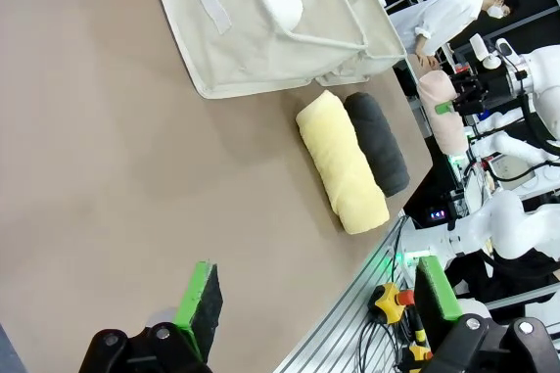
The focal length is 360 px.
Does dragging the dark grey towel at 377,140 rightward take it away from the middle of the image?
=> Yes
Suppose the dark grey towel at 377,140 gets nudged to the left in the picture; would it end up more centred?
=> Yes
